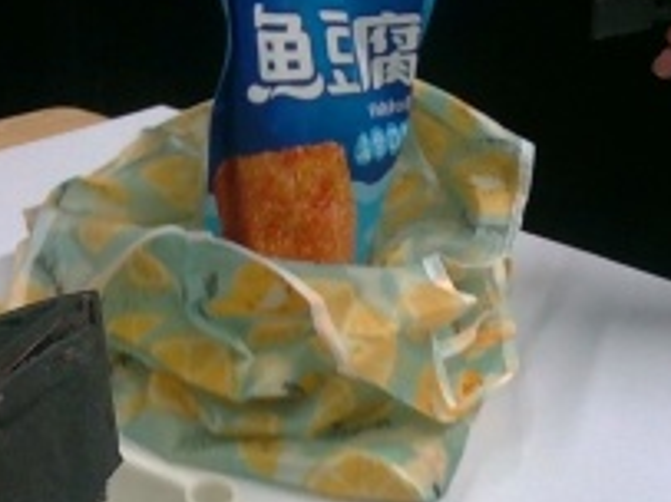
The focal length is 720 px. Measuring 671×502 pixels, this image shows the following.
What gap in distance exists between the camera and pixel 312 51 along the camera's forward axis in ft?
1.033

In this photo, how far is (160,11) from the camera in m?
1.433

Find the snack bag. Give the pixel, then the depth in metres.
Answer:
(318,64), 0.317 metres

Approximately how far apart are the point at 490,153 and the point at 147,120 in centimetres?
33.4

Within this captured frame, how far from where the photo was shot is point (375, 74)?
0.365 m

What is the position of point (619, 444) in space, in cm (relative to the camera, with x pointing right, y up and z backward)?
(13.8, -9.4, -33.2)

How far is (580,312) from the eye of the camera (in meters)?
0.449

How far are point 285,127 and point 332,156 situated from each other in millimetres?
33

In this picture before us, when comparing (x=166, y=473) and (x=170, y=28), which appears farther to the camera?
(x=170, y=28)

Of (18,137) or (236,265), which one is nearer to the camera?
(236,265)

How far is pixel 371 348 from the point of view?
0.815 feet

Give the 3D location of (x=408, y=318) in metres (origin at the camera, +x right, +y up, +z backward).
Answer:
(0.027, -0.025, -0.258)

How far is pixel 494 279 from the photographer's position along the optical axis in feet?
1.233

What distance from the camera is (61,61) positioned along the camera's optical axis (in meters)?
1.509

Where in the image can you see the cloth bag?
(309,348)

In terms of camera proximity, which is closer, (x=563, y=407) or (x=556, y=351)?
(x=563, y=407)

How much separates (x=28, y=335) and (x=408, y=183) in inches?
14.98

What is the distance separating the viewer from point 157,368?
0.285 metres

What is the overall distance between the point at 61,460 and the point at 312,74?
0.851ft
